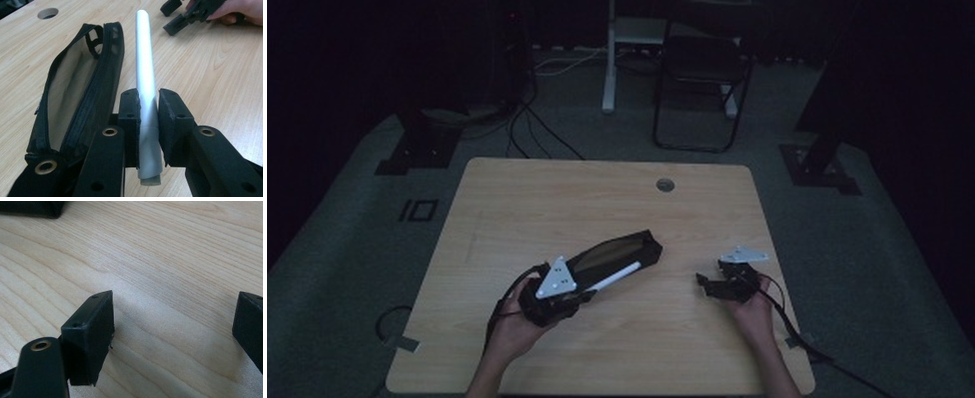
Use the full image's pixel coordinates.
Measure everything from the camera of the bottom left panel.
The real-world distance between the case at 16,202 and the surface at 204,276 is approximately 141mm.
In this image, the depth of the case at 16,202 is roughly 149mm.
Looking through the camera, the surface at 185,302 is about 111mm away.
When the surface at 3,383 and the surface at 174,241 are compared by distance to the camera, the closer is the surface at 3,383.
